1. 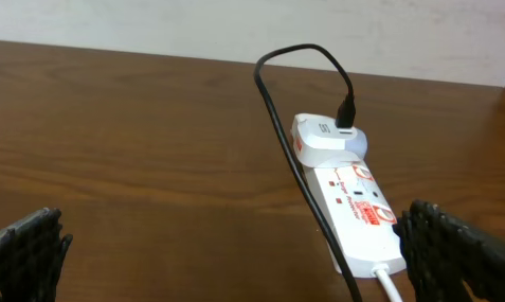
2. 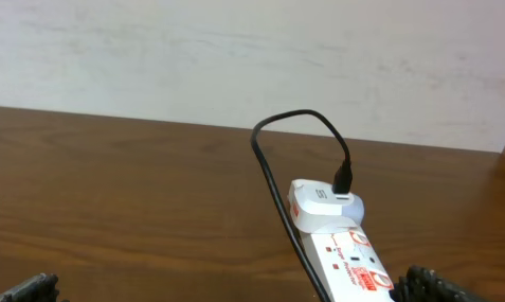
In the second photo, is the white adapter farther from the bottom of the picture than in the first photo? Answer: no
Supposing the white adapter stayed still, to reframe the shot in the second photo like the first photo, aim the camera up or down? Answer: down
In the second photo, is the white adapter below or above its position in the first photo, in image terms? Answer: below
